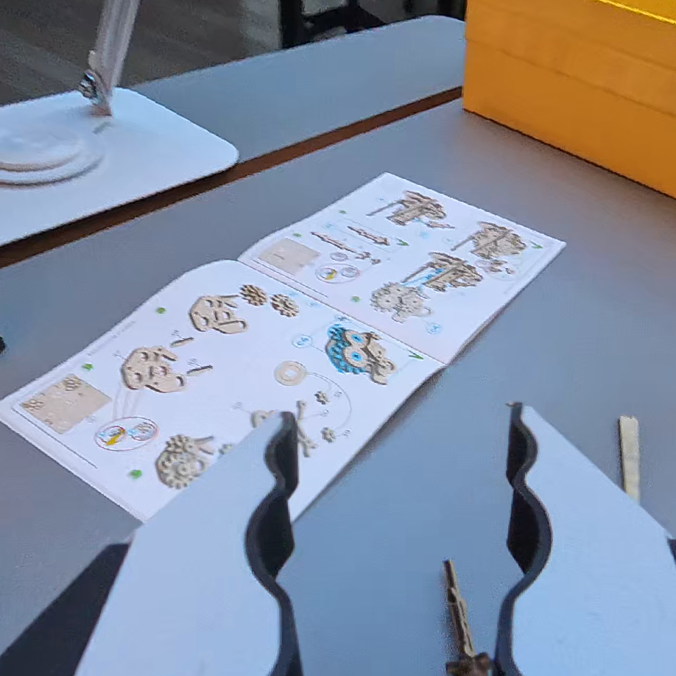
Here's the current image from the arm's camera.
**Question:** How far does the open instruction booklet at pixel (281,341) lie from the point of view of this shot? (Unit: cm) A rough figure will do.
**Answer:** About 30 cm

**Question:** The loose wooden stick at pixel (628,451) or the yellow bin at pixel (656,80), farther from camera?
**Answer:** The yellow bin

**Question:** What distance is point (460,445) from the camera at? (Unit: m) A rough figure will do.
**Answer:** About 0.26 m

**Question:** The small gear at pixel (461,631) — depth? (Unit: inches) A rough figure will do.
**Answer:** About 7 in

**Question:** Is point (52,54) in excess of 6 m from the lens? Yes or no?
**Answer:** No

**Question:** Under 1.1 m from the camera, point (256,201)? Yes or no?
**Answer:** Yes

